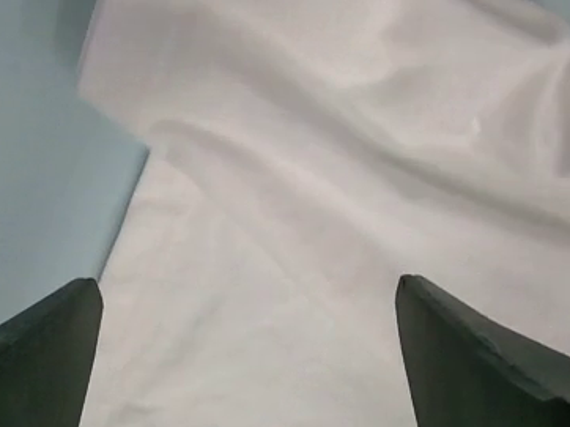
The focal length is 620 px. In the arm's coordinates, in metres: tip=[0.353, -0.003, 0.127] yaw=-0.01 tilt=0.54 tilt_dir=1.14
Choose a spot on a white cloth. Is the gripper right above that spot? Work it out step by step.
White cloth: at (361, 118)
Spot straight below the gripper: (183, 164)
Offset right in the image ≈ 0.075 m
Offset up in the image ≈ 0.014 m
Image right, in the arm's axes = (cos(yaw), sin(yaw)) = (cos(-0.01), sin(-0.01)) = (1.000, -0.010)
Image up, in the arm's axes = (-sin(yaw), cos(yaw)) = (0.010, 1.000)
Move = offset right × image right + offset up × image up = 0.075 × (1.000, -0.010) + 0.014 × (0.010, 1.000) = (0.075, 0.013) m
Goal = tip + move = (0.353, -0.003) + (0.075, 0.013) = (0.428, 0.010) m
Distance to move = √(0.075² + 0.013²) = 0.076 m
Lined up (within 0.02 m)? 0.076 ≥ 0.02, so no
